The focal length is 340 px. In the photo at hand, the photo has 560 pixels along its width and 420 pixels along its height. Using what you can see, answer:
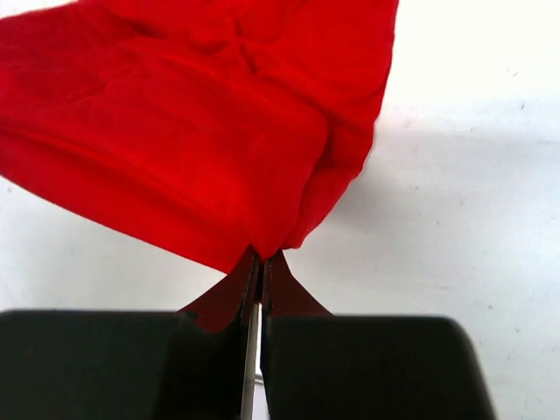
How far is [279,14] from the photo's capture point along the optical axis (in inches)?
10.12

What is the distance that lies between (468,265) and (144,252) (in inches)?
13.04

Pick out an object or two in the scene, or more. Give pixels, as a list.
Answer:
- shirt (192, 130)

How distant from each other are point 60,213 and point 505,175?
0.459m

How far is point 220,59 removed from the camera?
0.267 meters

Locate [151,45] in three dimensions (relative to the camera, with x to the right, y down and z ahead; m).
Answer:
(-0.102, -0.135, 0.270)

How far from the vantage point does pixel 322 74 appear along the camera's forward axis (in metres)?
0.259

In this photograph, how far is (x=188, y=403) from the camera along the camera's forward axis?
4.0cm

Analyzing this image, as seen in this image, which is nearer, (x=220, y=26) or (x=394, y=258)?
(x=220, y=26)

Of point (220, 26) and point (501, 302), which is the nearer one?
point (220, 26)

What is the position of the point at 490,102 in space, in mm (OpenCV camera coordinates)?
(152, -82, 246)

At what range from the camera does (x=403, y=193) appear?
0.287 m

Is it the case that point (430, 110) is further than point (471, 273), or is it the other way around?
point (471, 273)

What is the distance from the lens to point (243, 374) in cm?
6.4

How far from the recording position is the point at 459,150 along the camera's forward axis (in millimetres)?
263

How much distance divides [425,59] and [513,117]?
0.250ft

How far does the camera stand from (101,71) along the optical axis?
0.261 metres

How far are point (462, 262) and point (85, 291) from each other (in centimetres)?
44.3
